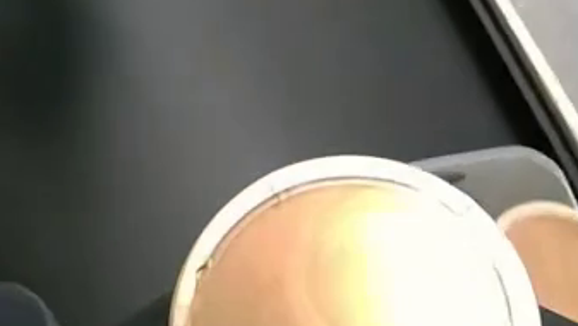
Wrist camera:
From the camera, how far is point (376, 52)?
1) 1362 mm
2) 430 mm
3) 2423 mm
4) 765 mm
2

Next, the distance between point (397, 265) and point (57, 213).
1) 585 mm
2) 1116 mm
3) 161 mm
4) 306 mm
4

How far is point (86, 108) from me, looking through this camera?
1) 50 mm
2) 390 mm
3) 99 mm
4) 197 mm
2

